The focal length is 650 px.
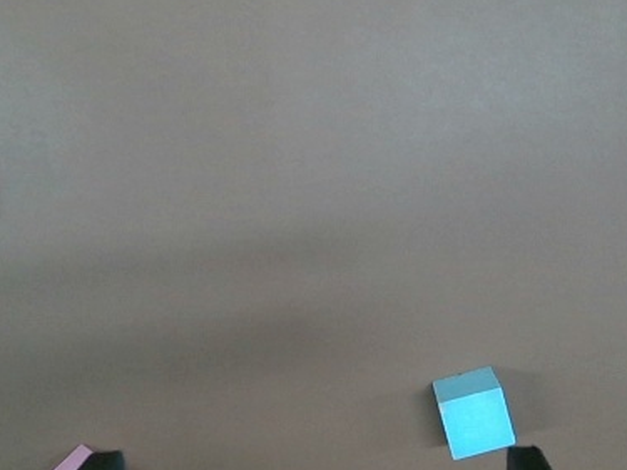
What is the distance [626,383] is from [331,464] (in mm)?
314

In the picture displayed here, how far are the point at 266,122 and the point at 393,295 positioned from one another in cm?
21.2

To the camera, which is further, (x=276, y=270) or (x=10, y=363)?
(x=10, y=363)

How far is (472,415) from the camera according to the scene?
60.2 centimetres

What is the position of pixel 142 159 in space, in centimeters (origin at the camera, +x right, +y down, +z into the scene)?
(-16.7, -7.5, 65.3)

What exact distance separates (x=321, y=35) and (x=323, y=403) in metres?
0.369

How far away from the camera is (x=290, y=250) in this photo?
652 millimetres

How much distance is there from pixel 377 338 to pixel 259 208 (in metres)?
0.176

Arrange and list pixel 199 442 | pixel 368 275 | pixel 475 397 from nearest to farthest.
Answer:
pixel 475 397, pixel 368 275, pixel 199 442

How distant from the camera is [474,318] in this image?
643mm

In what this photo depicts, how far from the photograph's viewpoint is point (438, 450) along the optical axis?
2.191 ft

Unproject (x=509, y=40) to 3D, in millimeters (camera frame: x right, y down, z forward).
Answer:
(187, -185, 600)

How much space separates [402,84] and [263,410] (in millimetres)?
360

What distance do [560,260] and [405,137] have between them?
0.196m

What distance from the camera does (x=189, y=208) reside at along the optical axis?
2.152ft

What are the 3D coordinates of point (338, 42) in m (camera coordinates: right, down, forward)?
(0.025, -0.184, 0.617)

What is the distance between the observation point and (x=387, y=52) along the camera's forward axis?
613 mm

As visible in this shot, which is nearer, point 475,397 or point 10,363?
point 475,397

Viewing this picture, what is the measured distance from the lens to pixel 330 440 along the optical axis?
0.678m

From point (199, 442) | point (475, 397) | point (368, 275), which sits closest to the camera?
point (475, 397)

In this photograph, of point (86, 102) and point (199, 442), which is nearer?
point (86, 102)

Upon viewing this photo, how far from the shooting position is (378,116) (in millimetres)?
623

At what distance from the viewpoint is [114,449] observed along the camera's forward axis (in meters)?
0.703
